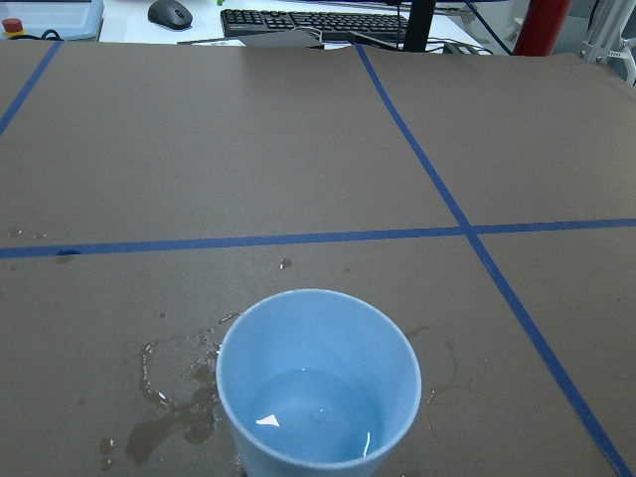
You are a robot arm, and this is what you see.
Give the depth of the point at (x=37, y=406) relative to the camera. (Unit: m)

0.235 m

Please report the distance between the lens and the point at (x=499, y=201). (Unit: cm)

41.4 cm

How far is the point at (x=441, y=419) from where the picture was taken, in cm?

25.1 cm

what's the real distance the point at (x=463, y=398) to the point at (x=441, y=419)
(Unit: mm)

20 mm

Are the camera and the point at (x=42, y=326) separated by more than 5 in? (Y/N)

Y

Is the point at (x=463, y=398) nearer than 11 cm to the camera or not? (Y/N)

N

